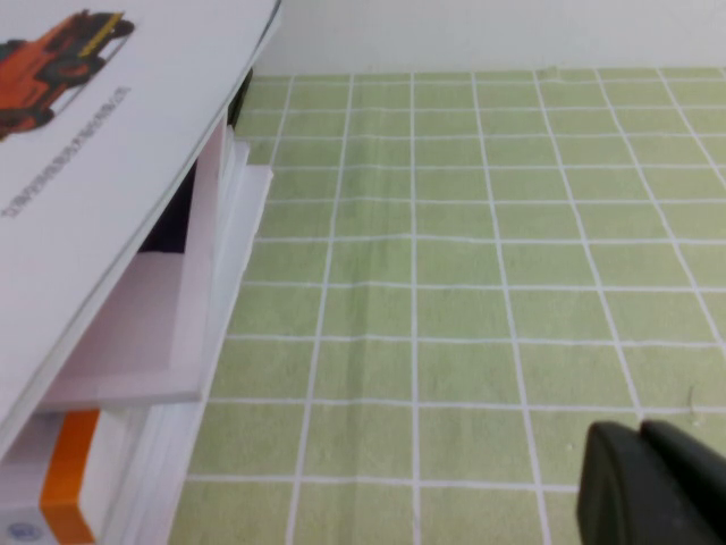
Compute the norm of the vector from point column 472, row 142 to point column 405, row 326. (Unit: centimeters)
17.9 centimeters
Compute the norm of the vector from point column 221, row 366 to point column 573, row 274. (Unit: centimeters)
19.6 centimeters
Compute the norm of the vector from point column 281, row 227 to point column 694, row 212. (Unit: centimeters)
24.8 centimeters
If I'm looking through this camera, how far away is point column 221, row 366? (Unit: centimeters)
33.8 centimeters
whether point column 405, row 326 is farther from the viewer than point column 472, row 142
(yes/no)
no
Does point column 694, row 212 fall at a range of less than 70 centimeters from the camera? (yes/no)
yes
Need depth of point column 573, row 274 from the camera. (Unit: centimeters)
37.9 centimeters
